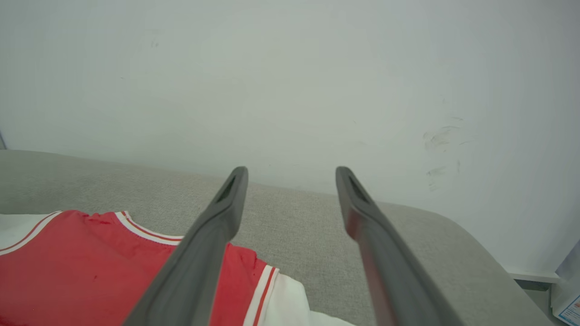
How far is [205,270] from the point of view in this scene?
0.215 ft

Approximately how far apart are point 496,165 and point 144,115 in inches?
37.73

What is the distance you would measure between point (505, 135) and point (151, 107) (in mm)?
921

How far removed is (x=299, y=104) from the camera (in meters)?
0.555

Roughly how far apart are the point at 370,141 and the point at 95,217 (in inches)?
22.26

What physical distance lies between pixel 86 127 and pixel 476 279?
982mm

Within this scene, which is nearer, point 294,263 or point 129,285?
point 129,285

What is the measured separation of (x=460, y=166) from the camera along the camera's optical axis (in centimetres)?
56.4

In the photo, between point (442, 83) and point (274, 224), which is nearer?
point (274, 224)

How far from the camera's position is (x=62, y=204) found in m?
0.311

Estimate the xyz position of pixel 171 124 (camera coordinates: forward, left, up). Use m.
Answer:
(0.612, 0.329, 0.102)

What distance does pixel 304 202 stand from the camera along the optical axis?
0.408 metres

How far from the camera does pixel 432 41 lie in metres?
0.475

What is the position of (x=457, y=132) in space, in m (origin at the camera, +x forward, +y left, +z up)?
(0.535, -0.418, 0.070)

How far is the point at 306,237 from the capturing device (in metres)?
0.315

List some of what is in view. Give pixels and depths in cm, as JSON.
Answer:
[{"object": "garment", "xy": [90, 267], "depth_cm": 22.3}, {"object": "pale wall", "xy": [290, 81], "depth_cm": 53.9}]

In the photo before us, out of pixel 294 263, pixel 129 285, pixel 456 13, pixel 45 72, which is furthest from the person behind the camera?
pixel 45 72

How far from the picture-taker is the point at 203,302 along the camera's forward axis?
0.062m
